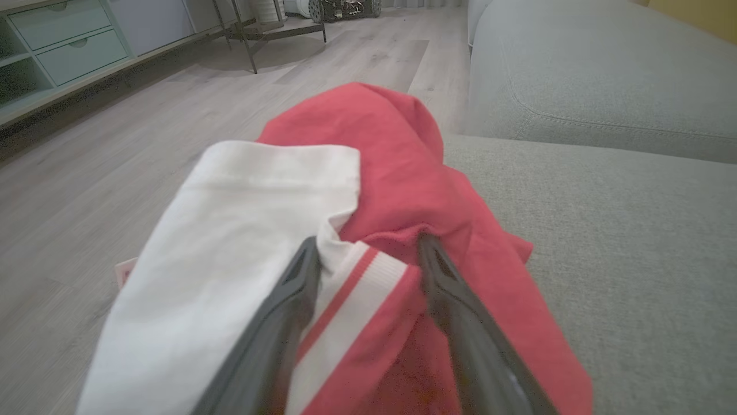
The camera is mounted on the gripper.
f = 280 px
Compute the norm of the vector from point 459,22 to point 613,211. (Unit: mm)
2766mm.
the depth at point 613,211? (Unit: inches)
7in.
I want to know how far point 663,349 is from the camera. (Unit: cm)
12cm.
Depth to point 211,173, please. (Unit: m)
0.09m.
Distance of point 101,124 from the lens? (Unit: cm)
128cm.
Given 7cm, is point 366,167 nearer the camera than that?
No.
